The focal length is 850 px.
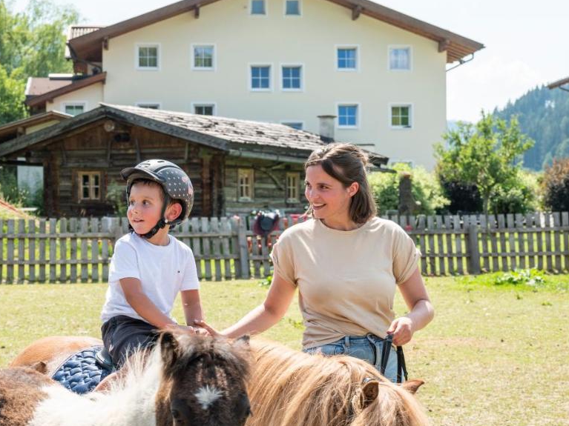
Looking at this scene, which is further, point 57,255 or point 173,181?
point 57,255

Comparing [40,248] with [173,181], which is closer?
[173,181]

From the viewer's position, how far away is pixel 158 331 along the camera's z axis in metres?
3.29

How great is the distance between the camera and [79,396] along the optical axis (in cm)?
342

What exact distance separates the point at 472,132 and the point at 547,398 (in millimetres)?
27659

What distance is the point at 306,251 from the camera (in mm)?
3818

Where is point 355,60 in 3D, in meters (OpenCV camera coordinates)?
(3.56, -7.64, 42.86)

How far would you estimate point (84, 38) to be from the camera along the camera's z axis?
39875 mm

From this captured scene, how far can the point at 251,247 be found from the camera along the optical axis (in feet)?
64.2

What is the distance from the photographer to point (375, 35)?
42681mm

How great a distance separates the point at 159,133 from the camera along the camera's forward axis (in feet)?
91.5

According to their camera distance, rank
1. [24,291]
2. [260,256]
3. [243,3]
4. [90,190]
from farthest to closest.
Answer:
[243,3]
[90,190]
[260,256]
[24,291]

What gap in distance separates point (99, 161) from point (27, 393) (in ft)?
84.8

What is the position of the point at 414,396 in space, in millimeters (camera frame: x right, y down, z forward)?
(458, 649, 2963)

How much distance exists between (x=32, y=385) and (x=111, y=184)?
1009 inches

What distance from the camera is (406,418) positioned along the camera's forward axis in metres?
2.84

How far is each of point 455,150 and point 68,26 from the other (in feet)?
141

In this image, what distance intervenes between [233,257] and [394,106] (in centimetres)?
2553

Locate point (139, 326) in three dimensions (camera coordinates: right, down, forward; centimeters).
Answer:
(-67, 52, 388)

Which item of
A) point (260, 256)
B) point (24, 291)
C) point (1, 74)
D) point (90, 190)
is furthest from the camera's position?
point (1, 74)

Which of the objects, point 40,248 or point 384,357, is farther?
point 40,248

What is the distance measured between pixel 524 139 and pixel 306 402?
3270 cm

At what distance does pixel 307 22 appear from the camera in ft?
139
